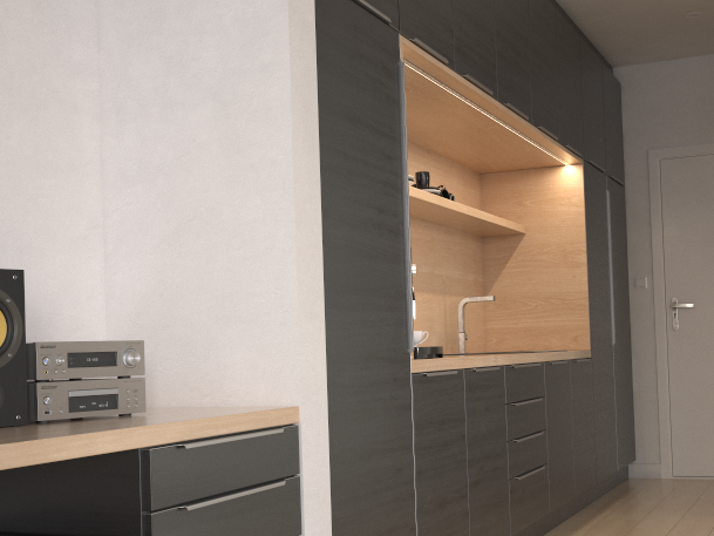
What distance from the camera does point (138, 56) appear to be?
113 inches

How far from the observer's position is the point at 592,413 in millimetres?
5609

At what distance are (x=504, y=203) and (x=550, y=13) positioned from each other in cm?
113

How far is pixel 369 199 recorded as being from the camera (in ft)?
10.1

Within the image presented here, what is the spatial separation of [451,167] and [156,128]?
2.90 meters

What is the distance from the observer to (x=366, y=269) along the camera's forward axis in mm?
3029

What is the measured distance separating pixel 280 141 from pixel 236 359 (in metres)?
0.57

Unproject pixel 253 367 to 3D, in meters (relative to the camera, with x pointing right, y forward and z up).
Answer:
(-0.27, 2.67, -0.26)

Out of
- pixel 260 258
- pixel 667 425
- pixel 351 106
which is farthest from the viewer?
pixel 667 425

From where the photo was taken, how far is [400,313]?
3240 millimetres

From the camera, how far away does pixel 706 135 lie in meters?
6.64

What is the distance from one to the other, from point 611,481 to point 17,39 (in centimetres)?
466

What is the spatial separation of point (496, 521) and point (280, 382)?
169 cm

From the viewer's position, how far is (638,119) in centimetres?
683

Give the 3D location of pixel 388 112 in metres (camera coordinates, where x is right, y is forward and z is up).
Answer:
(0.10, 3.26, 0.48)

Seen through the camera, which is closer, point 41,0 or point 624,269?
point 41,0

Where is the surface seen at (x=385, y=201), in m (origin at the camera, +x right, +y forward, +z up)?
(0.09, 3.19, 0.20)

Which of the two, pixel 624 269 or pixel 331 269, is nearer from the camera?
pixel 331 269

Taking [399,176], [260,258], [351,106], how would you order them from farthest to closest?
[399,176] > [351,106] > [260,258]

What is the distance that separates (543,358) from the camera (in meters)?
4.75

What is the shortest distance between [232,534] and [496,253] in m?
3.83

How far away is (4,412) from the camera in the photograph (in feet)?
7.00
